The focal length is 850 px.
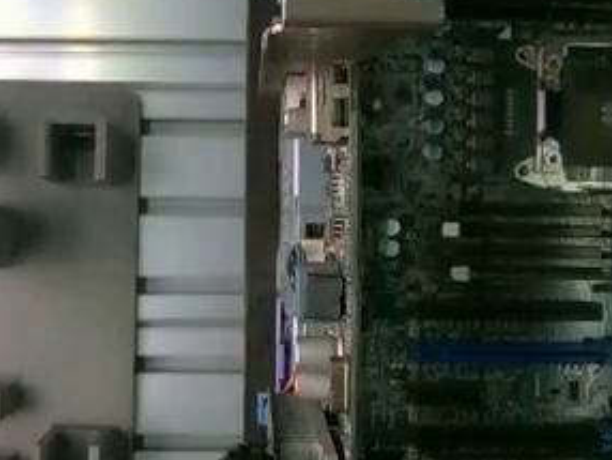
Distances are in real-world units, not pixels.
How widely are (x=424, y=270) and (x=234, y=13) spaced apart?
6.27 inches

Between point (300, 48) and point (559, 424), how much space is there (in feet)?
1.078

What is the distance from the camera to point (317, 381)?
158 millimetres

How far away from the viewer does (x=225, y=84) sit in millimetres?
423

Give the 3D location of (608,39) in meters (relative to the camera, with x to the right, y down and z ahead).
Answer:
(0.147, -0.093, 0.417)

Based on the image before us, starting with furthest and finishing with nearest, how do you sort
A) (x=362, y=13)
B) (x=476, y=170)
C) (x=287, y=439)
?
(x=476, y=170)
(x=287, y=439)
(x=362, y=13)

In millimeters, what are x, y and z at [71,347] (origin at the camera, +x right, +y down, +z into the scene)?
(-117, 59, 414)

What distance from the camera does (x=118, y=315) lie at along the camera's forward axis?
16.38 inches

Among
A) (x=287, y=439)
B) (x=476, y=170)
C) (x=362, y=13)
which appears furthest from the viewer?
(x=476, y=170)

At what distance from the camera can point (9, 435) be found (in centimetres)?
41.1

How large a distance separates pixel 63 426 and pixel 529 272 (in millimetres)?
240

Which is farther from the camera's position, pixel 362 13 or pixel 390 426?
pixel 390 426

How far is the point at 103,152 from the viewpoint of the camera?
0.378 metres

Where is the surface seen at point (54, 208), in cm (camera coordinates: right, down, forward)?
(-12.6, -1.1, 41.5)

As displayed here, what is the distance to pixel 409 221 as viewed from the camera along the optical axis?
41.0cm

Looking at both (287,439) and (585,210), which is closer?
(287,439)

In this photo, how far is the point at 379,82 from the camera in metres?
0.410

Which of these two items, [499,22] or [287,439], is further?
[499,22]

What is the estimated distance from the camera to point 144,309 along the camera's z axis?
422 millimetres

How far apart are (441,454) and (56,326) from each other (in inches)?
7.85

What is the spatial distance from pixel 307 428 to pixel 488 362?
0.906 ft

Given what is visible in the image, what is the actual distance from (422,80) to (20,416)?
0.846 feet

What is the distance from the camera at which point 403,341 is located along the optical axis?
41.0cm
